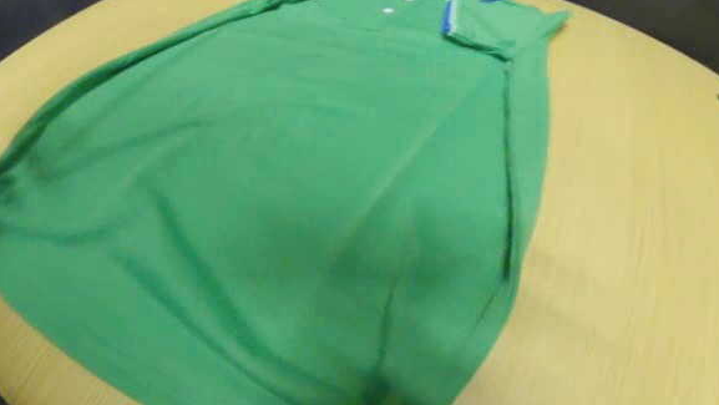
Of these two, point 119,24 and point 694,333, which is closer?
point 694,333

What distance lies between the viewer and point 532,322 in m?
0.149

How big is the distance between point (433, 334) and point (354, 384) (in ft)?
0.124

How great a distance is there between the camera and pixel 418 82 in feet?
0.866

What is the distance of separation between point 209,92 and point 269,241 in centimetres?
15.2

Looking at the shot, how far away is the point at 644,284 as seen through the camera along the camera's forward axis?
162 mm

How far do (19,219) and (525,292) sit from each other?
291mm

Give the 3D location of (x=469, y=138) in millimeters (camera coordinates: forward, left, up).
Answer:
(223, -63, 44)

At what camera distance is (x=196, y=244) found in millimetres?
170

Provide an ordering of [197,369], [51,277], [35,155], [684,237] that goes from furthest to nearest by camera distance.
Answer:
1. [35,155]
2. [684,237]
3. [51,277]
4. [197,369]

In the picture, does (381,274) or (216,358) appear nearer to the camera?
(216,358)

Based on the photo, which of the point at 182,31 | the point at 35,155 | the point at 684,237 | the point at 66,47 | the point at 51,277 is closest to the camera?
the point at 51,277

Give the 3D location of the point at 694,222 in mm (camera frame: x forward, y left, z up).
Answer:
(193, -220, 0)

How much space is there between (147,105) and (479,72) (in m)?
0.242

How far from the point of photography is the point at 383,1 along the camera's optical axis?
1.275 ft

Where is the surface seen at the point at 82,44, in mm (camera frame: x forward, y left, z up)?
(384, 349, 259)

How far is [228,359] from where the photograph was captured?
136mm

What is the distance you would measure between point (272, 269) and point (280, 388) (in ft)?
0.185

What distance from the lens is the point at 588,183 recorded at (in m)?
0.206

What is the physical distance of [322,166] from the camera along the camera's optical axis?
0.669ft

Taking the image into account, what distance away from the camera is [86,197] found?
0.192 meters
